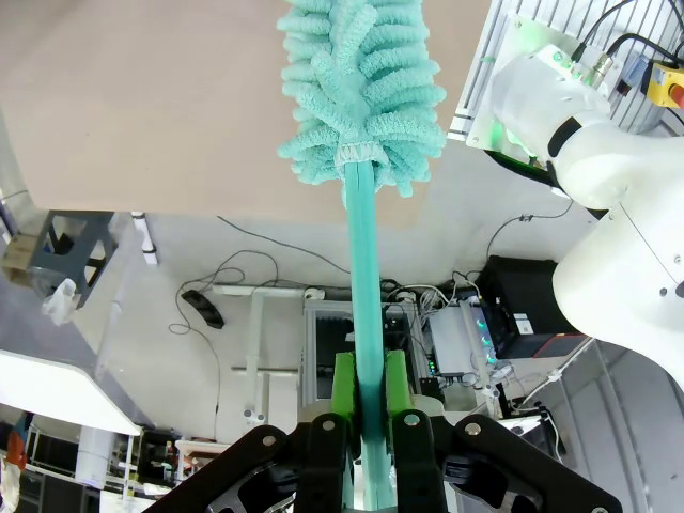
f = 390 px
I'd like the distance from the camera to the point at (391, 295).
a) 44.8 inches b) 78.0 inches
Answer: b
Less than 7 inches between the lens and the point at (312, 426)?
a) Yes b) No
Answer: a
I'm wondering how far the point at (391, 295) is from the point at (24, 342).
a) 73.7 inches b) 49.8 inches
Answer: a
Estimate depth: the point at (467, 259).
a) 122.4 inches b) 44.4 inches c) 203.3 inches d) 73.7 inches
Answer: d
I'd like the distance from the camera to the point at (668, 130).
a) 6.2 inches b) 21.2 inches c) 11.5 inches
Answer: b
